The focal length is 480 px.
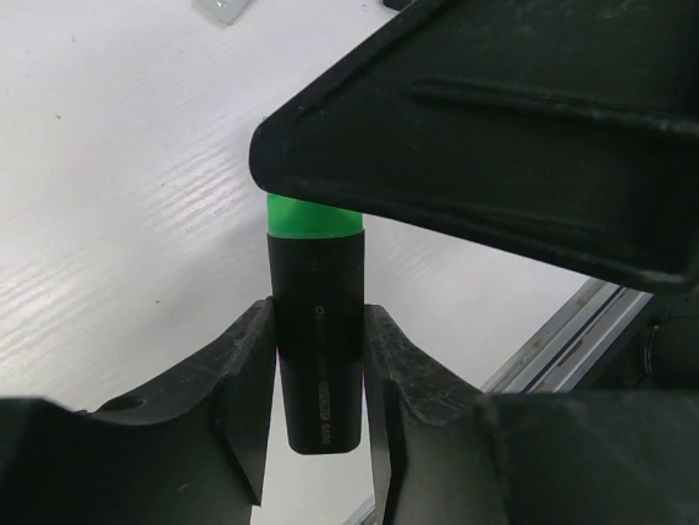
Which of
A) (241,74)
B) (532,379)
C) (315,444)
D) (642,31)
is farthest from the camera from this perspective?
(532,379)

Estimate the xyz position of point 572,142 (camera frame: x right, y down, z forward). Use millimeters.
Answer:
(38, -21, 82)

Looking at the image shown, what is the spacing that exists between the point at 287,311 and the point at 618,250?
86 millimetres

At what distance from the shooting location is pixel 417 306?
290 mm

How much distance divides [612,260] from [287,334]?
0.292 ft

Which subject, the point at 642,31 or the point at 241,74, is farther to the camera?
the point at 241,74

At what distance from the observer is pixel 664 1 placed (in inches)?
2.90

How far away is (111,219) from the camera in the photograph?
0.745ft

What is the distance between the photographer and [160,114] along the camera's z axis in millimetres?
240

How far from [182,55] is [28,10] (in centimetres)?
7.0

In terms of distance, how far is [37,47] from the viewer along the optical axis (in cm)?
22.0

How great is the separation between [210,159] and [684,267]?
22.1 cm

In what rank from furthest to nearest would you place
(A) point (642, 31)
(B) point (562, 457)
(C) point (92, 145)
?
(C) point (92, 145), (A) point (642, 31), (B) point (562, 457)

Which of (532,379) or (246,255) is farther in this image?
(532,379)

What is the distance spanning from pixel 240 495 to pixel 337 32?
270 millimetres

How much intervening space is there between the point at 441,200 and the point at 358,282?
54mm

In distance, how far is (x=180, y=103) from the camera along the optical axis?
0.245 m

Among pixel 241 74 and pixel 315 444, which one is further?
pixel 241 74

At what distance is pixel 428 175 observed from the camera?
8.9 centimetres

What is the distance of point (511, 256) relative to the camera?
0.322 m

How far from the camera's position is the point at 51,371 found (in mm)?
211

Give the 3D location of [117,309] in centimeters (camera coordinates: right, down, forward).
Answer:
(-11.0, 2.2, 22.5)

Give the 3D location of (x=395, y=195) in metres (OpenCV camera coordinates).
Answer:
(0.009, -0.013, 0.091)
